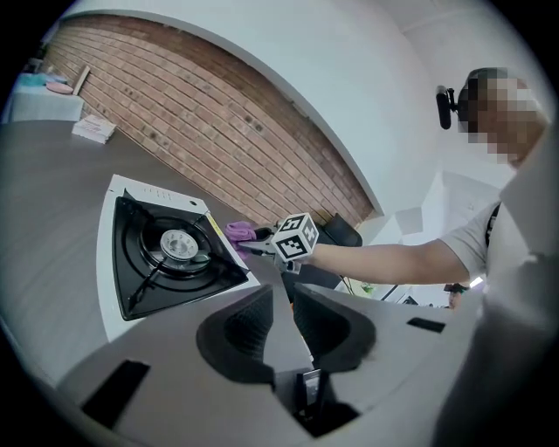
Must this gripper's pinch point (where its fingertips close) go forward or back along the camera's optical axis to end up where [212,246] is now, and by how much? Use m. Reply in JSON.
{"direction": "forward", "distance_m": 0.145}

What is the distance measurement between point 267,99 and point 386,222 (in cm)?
117.0

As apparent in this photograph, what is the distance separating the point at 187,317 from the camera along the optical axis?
0.389 feet

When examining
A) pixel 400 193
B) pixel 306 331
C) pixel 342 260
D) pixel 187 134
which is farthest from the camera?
pixel 400 193

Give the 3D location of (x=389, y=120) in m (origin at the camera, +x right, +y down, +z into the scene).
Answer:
(0.701, -0.661, 0.593)

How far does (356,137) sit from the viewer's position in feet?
1.999

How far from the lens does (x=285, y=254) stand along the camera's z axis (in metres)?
0.279

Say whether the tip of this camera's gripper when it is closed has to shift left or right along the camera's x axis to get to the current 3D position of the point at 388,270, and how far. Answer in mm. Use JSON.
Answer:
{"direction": "right", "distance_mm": 244}

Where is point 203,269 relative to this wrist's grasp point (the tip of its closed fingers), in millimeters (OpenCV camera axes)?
(-137, 27, 82)

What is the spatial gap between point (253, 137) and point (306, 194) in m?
0.456

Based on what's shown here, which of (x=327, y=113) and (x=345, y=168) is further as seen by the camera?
(x=345, y=168)

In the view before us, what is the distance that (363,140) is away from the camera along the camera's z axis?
62.2 cm

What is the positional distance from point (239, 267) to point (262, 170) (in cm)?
59.5

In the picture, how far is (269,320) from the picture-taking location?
92 millimetres

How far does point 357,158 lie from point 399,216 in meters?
0.668

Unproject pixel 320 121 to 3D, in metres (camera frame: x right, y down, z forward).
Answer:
(0.196, -0.509, 0.572)

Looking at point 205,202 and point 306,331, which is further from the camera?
point 205,202

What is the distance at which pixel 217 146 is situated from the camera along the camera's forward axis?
0.589 m

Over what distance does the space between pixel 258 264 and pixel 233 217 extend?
306mm

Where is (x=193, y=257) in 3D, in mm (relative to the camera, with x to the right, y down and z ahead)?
(-154, 65, 201)

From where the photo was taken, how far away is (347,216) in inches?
39.54

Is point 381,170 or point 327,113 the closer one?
point 327,113

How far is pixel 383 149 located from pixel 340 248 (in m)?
0.817

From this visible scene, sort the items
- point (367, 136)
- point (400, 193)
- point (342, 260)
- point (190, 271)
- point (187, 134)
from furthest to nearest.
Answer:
point (400, 193) → point (367, 136) → point (187, 134) → point (342, 260) → point (190, 271)

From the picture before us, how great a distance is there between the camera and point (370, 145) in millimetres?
644

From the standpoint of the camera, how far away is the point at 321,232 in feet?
2.746

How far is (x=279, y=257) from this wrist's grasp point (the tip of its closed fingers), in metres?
0.191
